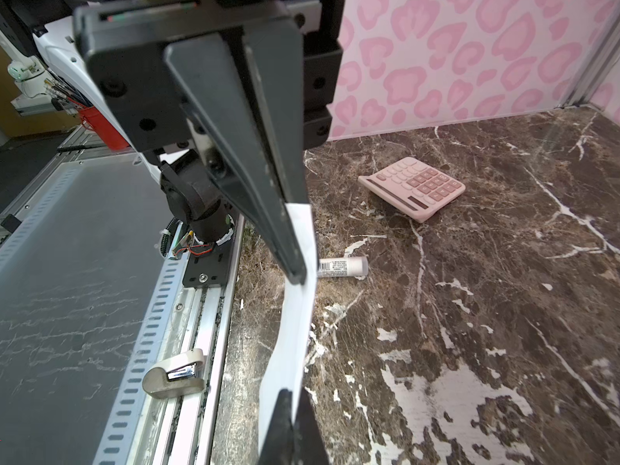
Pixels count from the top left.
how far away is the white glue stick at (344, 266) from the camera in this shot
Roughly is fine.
36 cm
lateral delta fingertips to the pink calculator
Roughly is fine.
21 cm right
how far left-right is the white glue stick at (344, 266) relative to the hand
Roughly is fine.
8 cm right
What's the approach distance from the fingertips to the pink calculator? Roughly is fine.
36 cm
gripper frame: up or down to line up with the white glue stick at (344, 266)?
down
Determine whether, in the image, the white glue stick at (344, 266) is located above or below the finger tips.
above
